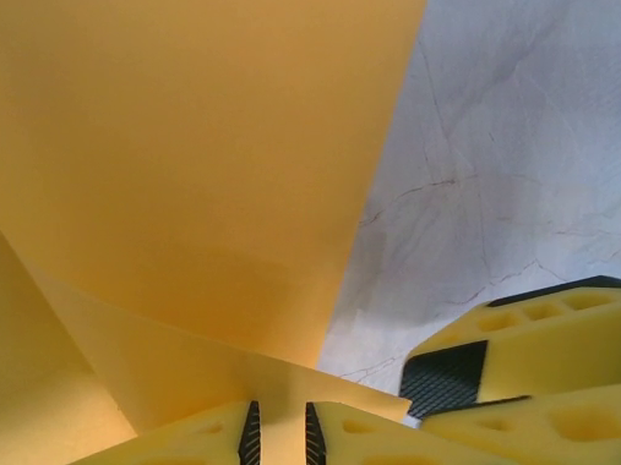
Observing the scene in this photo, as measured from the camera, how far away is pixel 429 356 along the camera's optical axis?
12.5cm

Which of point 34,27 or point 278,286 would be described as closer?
point 34,27

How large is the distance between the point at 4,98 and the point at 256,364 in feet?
0.21

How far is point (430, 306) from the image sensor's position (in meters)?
0.17

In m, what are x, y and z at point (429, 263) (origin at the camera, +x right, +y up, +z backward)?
(0.040, -0.011, -0.164)

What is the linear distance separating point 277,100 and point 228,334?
0.187ft

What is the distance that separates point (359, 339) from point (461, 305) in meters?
0.06

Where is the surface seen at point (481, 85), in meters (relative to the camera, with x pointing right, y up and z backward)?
(0.054, 0.047, -0.157)

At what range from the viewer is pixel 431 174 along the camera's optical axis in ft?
0.50

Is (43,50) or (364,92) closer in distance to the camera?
(43,50)

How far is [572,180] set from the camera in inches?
8.65

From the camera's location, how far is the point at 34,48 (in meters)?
0.08

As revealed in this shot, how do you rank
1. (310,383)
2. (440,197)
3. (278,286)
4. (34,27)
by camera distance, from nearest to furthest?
(34,27) < (310,383) < (278,286) < (440,197)

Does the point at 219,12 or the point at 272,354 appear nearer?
the point at 219,12

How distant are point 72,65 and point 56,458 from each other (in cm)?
7.9

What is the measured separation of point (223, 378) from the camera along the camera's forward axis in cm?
9.2

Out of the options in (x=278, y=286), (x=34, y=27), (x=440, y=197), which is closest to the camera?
(x=34, y=27)

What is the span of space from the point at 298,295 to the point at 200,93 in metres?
0.06

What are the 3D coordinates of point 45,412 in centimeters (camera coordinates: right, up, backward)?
(-5.3, -3.6, -9.2)

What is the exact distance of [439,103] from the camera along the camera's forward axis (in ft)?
0.48

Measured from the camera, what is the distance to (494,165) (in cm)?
17.5

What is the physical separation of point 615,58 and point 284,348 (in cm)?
19.2

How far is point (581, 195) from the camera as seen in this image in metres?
0.23
